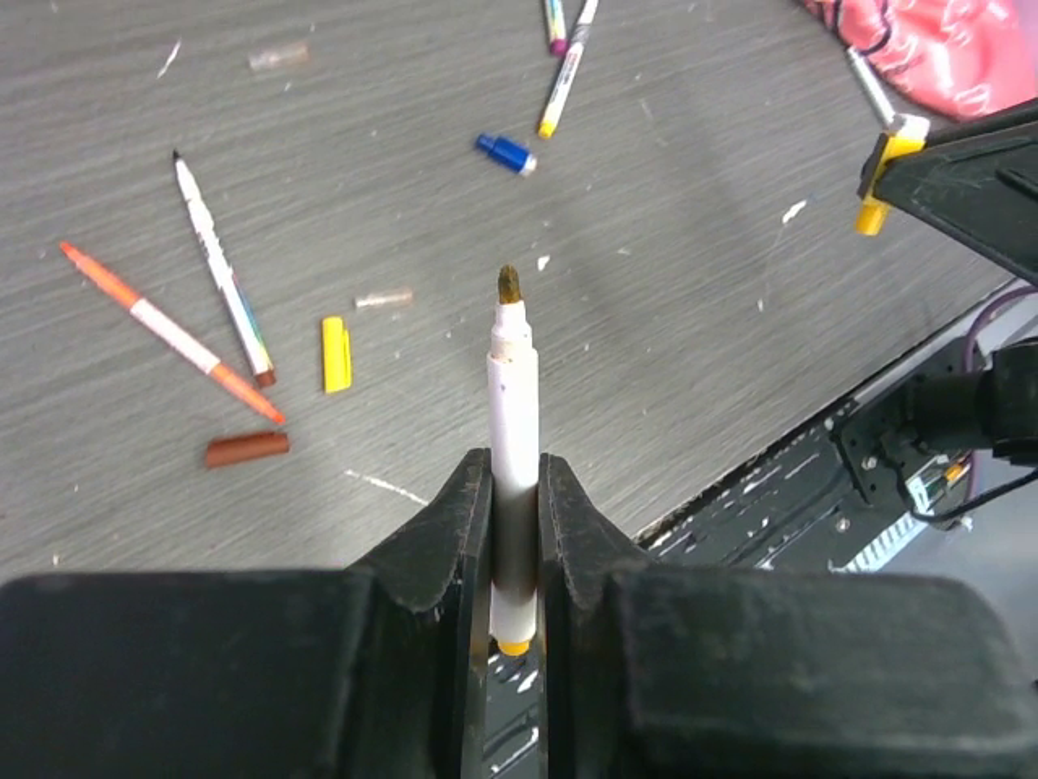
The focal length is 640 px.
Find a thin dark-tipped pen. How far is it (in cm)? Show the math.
Position in the image: (219, 268)
Endpoints: (173, 154), (269, 383)
Size in pixels = √((269 - 173)² + (383 - 154)²) = 248 px
Actual size ≈ 13.3 cm
Depth = focal length · actual size / size in pixels = 640 · 13.3 / 248 = 34.3 cm
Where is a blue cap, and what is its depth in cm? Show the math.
Position in the image: (505, 154)
Endpoints: (477, 138), (534, 167)
Size in pixels = √((534 - 477)² + (167 - 138)²) = 64 px
Actual size ≈ 4.0 cm
Depth = focal length · actual size / size in pixels = 640 · 4.0 / 64 = 40.0 cm
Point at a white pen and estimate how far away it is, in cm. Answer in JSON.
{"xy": [513, 406], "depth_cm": 11.3}
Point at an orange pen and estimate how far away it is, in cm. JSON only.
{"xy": [162, 330], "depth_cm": 32.4}
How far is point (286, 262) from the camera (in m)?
0.36
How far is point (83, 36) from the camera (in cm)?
33.0
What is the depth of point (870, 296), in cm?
53.9
